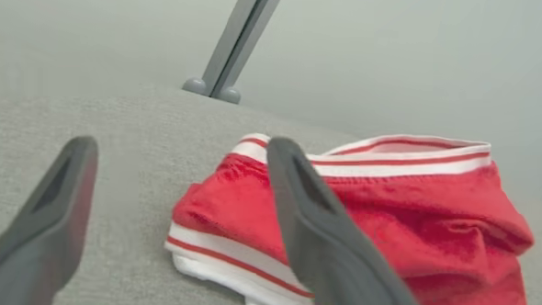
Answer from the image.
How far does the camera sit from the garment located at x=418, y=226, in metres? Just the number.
0.269
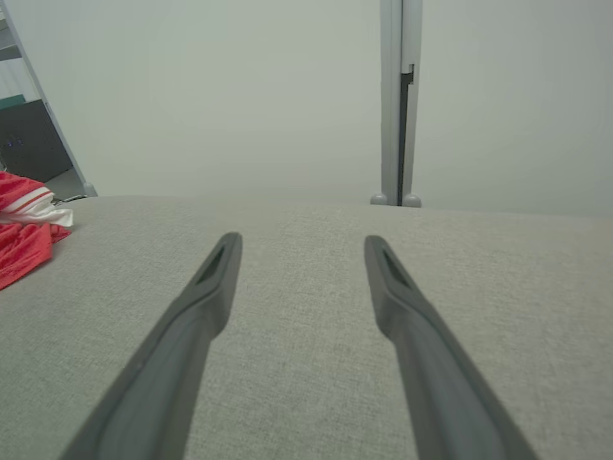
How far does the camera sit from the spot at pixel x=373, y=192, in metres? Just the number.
0.709
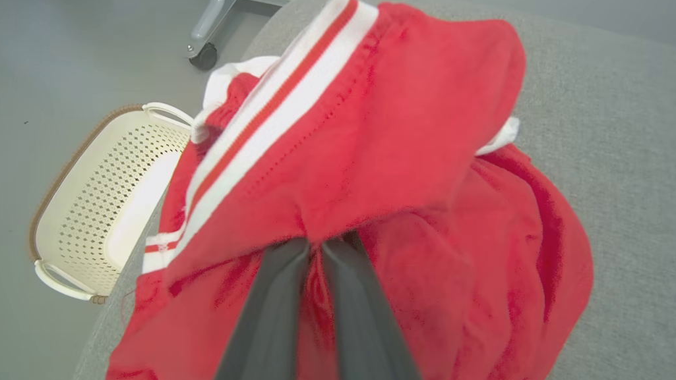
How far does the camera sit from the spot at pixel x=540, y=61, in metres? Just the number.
0.263
